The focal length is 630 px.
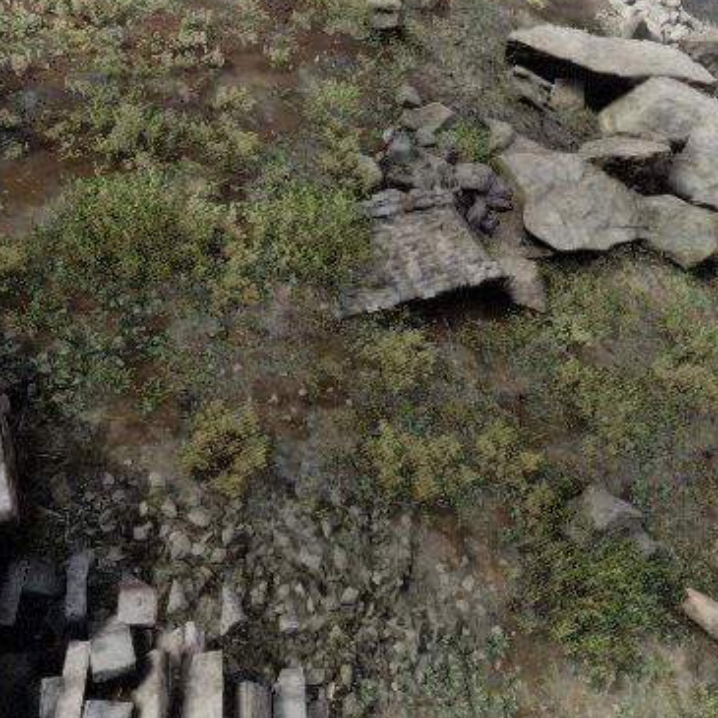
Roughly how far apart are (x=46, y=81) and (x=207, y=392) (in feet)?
20.6

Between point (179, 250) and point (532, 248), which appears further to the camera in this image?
point (532, 248)

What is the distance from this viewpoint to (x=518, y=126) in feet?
48.5

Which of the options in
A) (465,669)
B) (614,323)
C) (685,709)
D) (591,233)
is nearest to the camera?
(465,669)

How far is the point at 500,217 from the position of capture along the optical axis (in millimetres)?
12205

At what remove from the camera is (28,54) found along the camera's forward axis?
10.3m

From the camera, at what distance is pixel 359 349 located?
9.19 meters

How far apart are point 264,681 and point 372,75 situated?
11657mm

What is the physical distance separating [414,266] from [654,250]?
641 centimetres

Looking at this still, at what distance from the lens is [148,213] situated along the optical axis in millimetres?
8369

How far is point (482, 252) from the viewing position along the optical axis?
10.8 metres

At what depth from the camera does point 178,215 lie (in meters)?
9.15

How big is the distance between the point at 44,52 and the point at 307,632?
10159 mm

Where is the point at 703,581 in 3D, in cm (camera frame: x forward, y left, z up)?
(867, -477, -305)

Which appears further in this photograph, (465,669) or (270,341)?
(270,341)

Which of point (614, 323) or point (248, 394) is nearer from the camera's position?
point (248, 394)

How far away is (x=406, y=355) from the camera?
924 centimetres

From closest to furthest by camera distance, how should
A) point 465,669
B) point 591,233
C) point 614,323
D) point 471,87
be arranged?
point 465,669, point 614,323, point 591,233, point 471,87

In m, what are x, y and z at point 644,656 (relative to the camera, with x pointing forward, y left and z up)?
(8.12, -3.66, -3.77)

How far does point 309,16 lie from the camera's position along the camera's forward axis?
1333 centimetres

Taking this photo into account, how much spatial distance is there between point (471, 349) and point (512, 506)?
8.68ft

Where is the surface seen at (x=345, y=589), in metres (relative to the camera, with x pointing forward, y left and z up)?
(7.35, 0.14, -2.59)

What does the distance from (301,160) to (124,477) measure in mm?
6348
